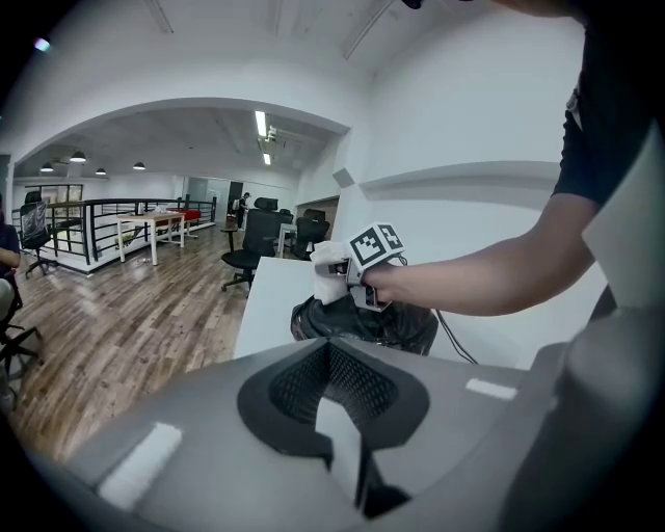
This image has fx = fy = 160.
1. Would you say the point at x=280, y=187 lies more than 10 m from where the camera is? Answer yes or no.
No
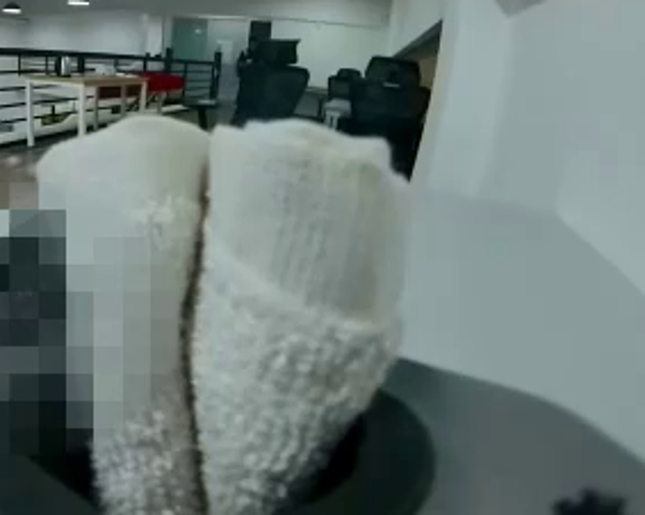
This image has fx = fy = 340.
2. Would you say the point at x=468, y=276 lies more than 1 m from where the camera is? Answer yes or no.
No
